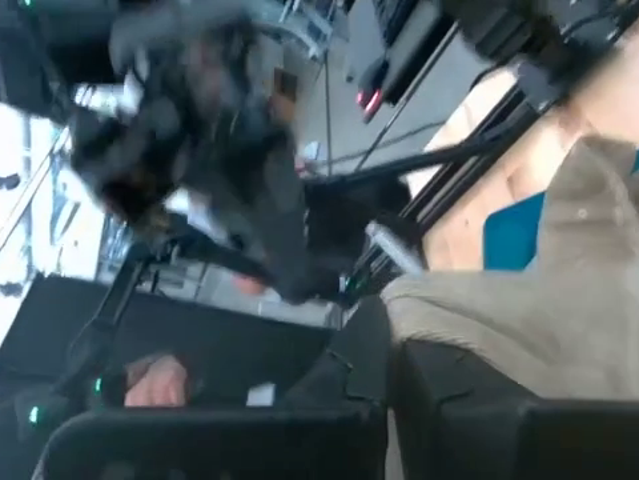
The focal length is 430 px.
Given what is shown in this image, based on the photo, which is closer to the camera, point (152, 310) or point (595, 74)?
point (595, 74)

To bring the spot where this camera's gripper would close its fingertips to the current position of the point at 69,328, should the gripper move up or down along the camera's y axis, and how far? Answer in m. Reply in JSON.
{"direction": "down", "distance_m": 0.411}

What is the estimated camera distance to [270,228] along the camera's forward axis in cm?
22.0

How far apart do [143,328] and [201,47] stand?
2.352 meters

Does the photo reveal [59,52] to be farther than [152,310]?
No

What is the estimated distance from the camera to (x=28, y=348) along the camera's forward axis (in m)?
2.018

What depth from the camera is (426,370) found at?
6.9 cm

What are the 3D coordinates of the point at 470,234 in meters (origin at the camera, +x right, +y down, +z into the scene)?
(0.241, -0.010, 0.673)

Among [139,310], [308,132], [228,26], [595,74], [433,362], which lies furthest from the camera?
[308,132]

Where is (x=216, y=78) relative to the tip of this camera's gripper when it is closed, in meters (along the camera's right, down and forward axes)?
(-0.064, -0.094, 0.094)

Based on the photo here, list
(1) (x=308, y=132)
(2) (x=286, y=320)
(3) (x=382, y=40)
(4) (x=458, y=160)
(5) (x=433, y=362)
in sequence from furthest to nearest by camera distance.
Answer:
(1) (x=308, y=132), (2) (x=286, y=320), (3) (x=382, y=40), (4) (x=458, y=160), (5) (x=433, y=362)

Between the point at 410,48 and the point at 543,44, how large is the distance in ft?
1.425

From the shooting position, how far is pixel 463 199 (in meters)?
0.716

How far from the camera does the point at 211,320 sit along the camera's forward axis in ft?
8.314

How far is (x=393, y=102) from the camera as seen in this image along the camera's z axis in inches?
39.77

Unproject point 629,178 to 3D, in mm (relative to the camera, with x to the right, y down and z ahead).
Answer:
(261, -52, 346)

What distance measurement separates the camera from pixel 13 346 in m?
2.004

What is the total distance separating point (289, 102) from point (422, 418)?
585.1 centimetres

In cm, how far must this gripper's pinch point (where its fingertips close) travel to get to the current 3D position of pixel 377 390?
4.7

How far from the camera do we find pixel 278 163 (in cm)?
22.1

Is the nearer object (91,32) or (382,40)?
(91,32)

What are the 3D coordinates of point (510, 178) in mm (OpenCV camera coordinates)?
(285, -92, 625)

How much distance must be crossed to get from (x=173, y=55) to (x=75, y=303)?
240.1 centimetres

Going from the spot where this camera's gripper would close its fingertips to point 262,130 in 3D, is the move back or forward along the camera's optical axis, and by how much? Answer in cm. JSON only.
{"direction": "forward", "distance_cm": 10.7}

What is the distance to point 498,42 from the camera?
0.519 meters

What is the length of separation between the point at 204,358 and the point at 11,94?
7.448 ft

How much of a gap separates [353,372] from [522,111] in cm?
64.5
